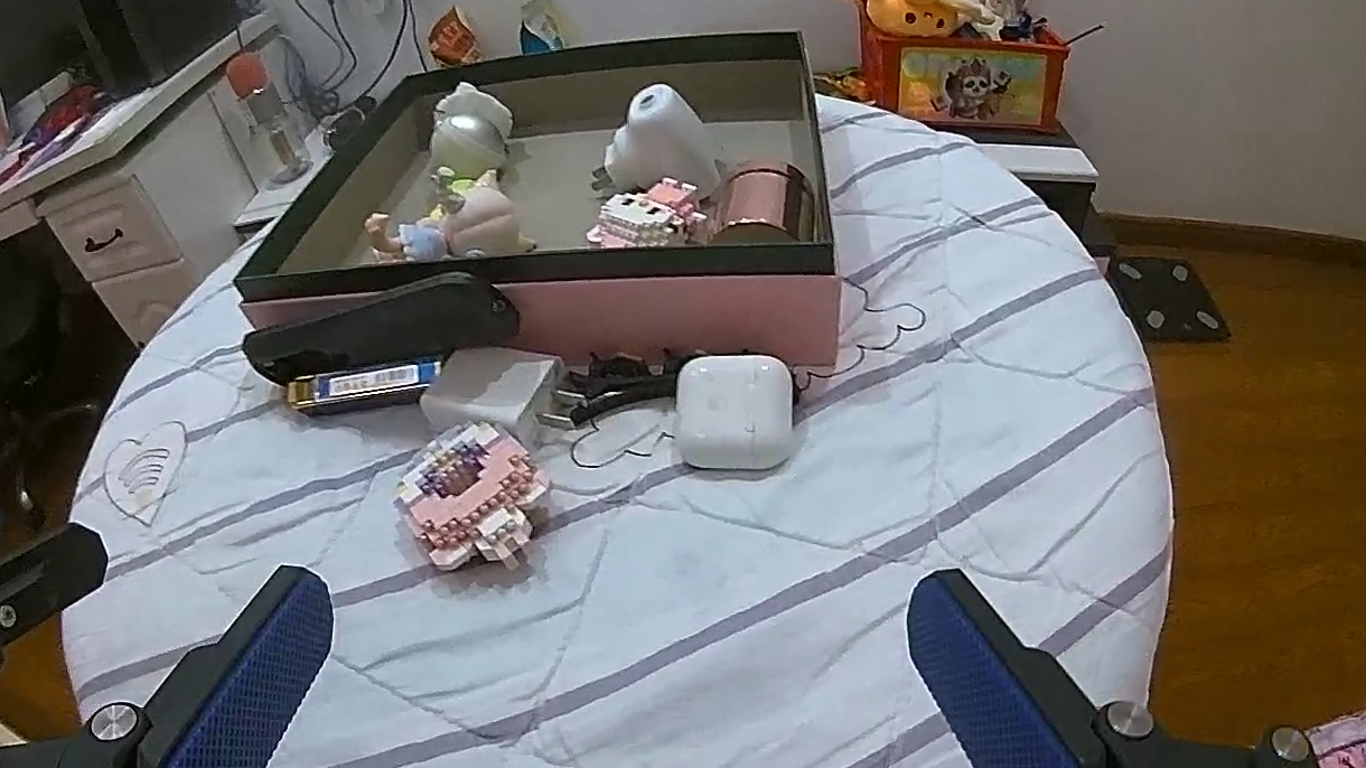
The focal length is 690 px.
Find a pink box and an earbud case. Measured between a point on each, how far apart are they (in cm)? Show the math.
Pink box: at (629, 302), depth: about 26.6 cm
Earbud case: at (732, 414), depth: about 24.0 cm
Gap across the image: about 5.5 cm
Depth gap = 26.6 - 24.0 = 2.6 cm
Distance = sqrt(gap across the image^2 + depth gap^2) = sqrt(5.5^2 + 2.6^2) = 6.1 cm
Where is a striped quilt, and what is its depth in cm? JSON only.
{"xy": [741, 677], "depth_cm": 19.0}
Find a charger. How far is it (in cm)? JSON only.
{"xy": [486, 394], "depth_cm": 27.0}
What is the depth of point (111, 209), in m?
0.897
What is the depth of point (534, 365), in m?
0.276
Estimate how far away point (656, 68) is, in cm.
41.6
